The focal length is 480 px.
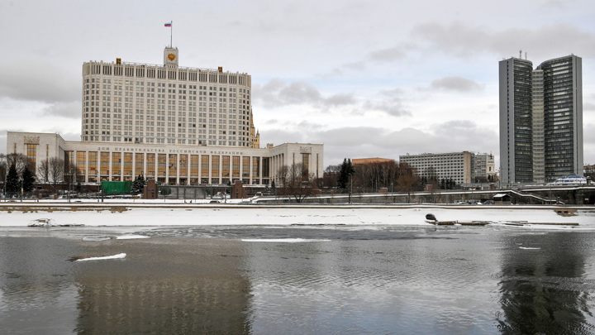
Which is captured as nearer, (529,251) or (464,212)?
(529,251)

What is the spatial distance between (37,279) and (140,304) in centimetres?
720

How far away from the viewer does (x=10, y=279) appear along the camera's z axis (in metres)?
19.8

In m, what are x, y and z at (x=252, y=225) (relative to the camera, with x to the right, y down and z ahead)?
(-4.96, 6.37, 52.78)

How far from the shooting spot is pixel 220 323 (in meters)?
13.5

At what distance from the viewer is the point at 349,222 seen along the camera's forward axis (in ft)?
185

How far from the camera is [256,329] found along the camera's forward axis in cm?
1302

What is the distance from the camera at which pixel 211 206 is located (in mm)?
60344

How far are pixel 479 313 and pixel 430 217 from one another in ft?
144

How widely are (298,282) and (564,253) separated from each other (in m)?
20.0

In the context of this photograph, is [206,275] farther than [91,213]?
No

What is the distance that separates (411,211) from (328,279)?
44068mm

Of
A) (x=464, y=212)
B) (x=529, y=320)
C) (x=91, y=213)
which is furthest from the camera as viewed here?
(x=464, y=212)

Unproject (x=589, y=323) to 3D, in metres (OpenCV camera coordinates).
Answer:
(8.58, 4.59, 14.09)

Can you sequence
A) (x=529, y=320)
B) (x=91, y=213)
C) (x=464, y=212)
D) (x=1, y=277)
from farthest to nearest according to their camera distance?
(x=464, y=212) → (x=91, y=213) → (x=1, y=277) → (x=529, y=320)

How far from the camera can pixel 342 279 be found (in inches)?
819

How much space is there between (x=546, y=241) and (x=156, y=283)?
31342 mm

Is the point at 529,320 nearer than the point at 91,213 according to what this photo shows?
Yes

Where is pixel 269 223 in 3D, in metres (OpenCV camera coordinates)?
(-3.16, 6.42, 54.81)

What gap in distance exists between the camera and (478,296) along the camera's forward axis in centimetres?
1752

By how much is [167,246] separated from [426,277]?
60.9ft

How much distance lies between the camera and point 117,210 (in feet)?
183

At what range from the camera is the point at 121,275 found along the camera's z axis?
21250mm
